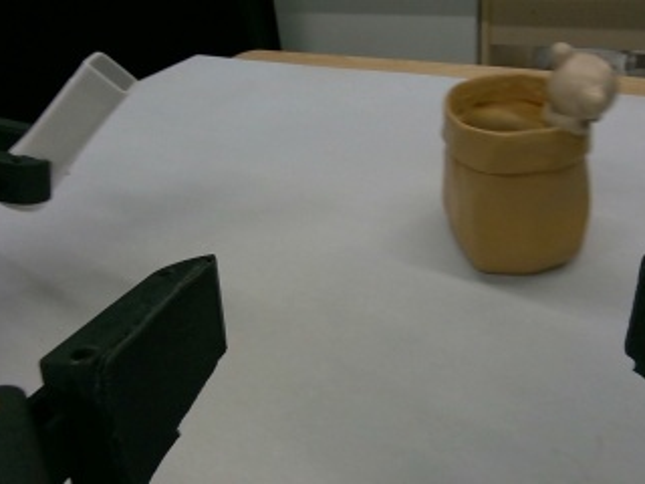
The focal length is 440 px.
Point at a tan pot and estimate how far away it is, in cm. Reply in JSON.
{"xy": [517, 182], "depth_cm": 19.1}
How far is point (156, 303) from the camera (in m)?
0.069
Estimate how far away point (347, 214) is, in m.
0.284
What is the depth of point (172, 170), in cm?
36.4
